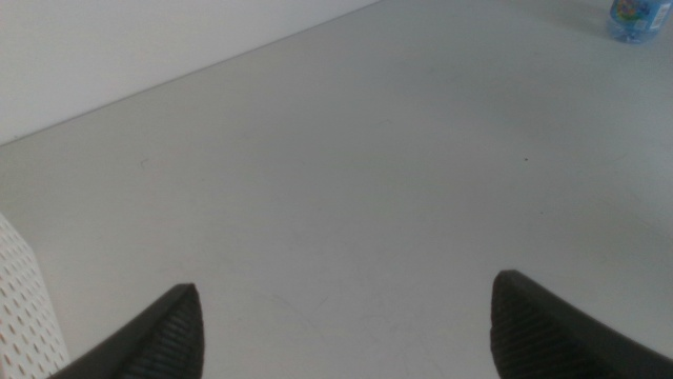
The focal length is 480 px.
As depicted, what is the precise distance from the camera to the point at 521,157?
0.501m

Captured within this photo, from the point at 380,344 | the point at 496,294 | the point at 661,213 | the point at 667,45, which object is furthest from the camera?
the point at 667,45

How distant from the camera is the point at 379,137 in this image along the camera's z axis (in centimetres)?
53.5

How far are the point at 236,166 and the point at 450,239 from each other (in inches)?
9.45

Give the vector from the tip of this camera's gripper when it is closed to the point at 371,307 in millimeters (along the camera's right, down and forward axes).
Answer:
(27, 70, 288)

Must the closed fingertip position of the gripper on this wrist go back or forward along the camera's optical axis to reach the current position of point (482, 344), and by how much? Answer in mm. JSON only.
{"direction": "forward", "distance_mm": 262}

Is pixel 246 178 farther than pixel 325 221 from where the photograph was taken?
Yes

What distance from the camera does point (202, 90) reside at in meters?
0.610

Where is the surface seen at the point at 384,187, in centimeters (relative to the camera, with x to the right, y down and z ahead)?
(5.0, -0.2, 48.9)

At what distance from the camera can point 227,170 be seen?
0.519 m

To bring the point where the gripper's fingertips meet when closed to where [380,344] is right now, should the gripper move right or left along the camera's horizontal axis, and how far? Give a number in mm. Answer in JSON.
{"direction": "right", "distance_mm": 32}

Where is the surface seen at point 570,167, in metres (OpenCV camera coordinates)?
(0.239, -0.022, 0.487)

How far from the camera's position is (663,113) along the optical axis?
523 mm

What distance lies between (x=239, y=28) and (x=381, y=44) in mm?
188

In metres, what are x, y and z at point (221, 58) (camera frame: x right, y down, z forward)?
(-0.153, -0.175, 0.637)

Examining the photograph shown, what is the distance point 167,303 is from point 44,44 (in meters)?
0.528

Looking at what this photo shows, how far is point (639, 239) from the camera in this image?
0.431 meters

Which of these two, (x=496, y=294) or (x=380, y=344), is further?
(x=380, y=344)

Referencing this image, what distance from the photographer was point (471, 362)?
1.224 ft

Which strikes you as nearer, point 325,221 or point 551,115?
point 325,221

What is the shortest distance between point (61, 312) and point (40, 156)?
217 millimetres

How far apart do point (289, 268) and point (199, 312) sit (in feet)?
1.061

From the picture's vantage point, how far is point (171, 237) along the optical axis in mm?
468

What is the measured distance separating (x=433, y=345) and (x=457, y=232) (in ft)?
0.374

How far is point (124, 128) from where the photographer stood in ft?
1.880

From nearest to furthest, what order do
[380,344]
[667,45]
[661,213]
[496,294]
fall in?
[496,294] < [380,344] < [661,213] < [667,45]

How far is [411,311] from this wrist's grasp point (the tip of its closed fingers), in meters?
0.298
